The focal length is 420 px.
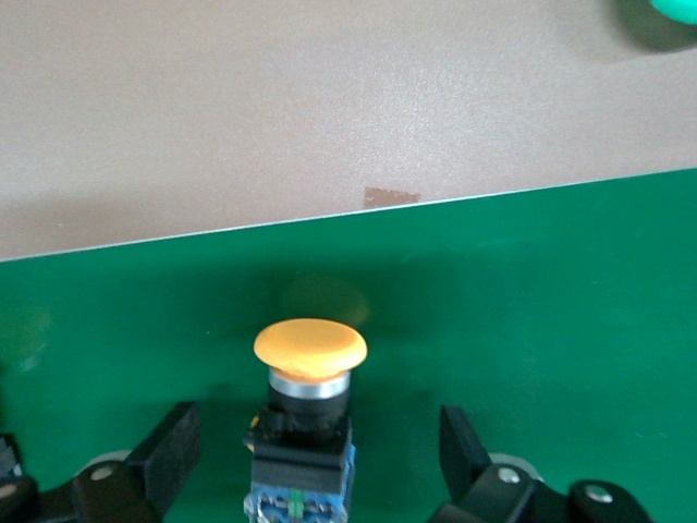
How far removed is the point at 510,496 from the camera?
3.86 inches

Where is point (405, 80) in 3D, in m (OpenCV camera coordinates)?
(0.028, -0.095, 0.218)

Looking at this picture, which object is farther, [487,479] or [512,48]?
[512,48]

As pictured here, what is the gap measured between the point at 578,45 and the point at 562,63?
1.1cm

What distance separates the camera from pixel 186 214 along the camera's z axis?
0.774ft

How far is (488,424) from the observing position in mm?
164

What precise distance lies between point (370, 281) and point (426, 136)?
0.330 ft

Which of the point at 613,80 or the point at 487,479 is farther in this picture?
the point at 613,80

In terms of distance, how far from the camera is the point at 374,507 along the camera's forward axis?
0.171 m

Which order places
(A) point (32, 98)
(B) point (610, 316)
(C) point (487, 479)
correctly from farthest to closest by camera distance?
(A) point (32, 98) > (B) point (610, 316) > (C) point (487, 479)

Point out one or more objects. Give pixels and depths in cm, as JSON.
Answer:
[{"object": "orange-capped button", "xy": [309, 347], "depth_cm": 15.0}]

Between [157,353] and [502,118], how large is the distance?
0.198 meters

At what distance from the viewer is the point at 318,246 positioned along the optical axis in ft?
0.525

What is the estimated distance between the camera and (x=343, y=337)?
0.157 meters

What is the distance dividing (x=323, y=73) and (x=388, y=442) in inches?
7.15

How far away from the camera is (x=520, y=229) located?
154mm

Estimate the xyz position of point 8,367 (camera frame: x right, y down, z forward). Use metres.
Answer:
(-0.143, 0.044, 0.174)

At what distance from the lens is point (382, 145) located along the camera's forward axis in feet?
0.732
